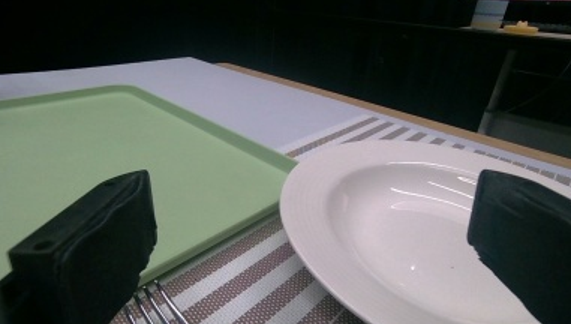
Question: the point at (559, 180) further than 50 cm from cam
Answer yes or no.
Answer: no

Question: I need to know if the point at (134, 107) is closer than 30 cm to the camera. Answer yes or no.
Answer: no

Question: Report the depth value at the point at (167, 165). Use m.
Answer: 0.295 m or so.

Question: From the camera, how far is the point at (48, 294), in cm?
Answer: Roughly 5.4 cm from the viewpoint.

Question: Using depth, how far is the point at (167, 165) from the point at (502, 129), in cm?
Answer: They're about 164.9 cm apart.

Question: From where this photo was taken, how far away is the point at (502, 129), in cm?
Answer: It's 150.5 cm away.

